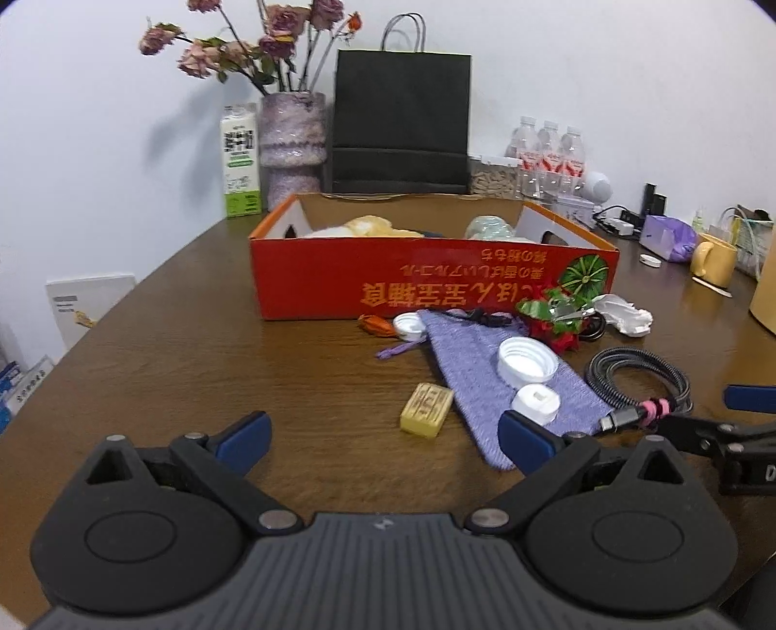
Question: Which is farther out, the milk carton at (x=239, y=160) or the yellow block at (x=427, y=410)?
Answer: The milk carton

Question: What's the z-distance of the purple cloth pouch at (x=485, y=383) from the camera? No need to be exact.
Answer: 22 cm

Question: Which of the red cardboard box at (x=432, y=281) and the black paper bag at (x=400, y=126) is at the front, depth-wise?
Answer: The red cardboard box

